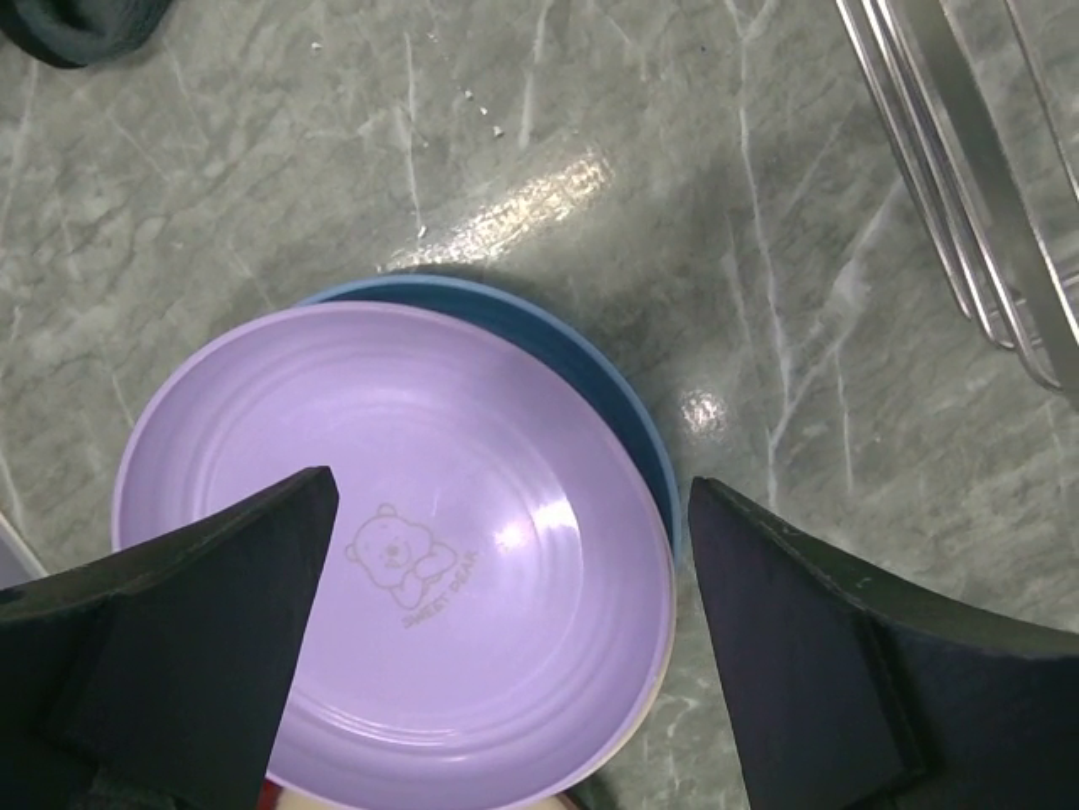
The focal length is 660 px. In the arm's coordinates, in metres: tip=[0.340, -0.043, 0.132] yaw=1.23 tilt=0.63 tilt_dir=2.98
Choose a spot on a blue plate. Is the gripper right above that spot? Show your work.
Blue plate: pixel (508, 316)
Spot straight below the gripper: (547, 412)
Error right in the picture ≈ -0.017 m
Error up in the picture ≈ 0.027 m
Picture right, in the arm's axes = (cos(yaw), sin(yaw)) = (cos(1.23), sin(1.23)) = (0.334, 0.942)
Picture up, in the arm's axes = (-sin(yaw), cos(yaw)) = (-0.942, 0.334)
Move = error right · picture right + error up · picture up = -0.017 · (0.334, 0.942) + 0.027 · (-0.942, 0.334) = (-0.031, -0.007) m
Target = tip + move = (0.340, -0.043) + (-0.031, -0.007) = (0.309, -0.050) m
Distance to move = √((-0.031)² + (-0.007)²) = 0.032 m
Lined up (within 0.02 m)? 0.032 ≥ 0.02, so no
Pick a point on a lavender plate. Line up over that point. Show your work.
Lavender plate: pixel (484, 657)
Spot straight below the gripper: (547, 412)
Error right in the picture ≈ -0.025 m
Error up in the picture ≈ -0.103 m
Picture right, in the arm's axes = (cos(yaw), sin(yaw)) = (cos(1.23), sin(1.23)) = (0.334, 0.942)
Picture up, in the arm's axes = (-sin(yaw), cos(yaw)) = (-0.942, 0.334)
Move = error right · picture right + error up · picture up = -0.025 · (0.334, 0.942) + (-0.103) · (-0.942, 0.334) = (0.089, -0.058) m
Target = tip + move = (0.340, -0.043) + (0.089, -0.058) = (0.429, -0.101) m
Distance to move = √(0.089² + (-0.058)²) = 0.106 m
Lined up to begin with (within 0.02 m)? 0.106 ≥ 0.02, so no
